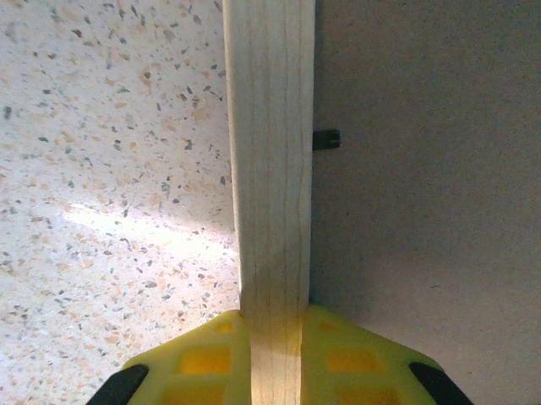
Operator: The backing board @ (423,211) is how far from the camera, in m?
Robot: About 0.104 m.
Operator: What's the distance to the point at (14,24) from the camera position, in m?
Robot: About 0.099 m.
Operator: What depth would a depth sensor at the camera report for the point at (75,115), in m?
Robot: About 0.109 m.
